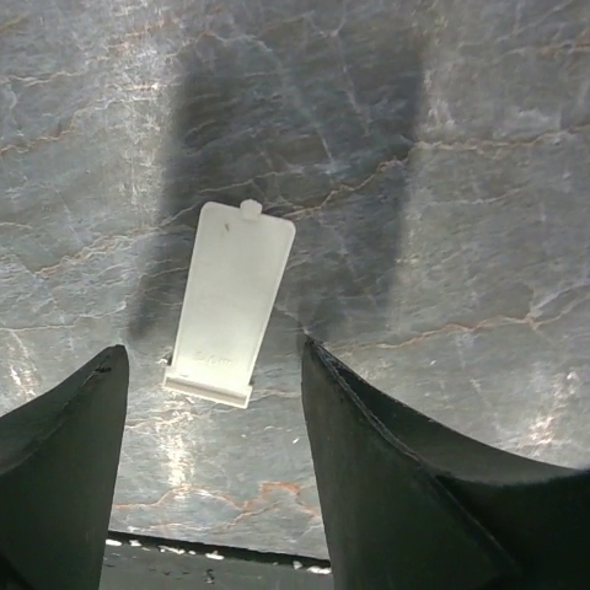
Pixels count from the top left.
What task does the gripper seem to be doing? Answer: Reaching to pick up a small cover
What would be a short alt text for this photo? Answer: Pale plastic cover between dark gripper fingers
depth from camera for the white cover plate located at (230, 301) Answer: 14.6 cm.
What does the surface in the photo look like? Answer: Grey, veined, stone-like
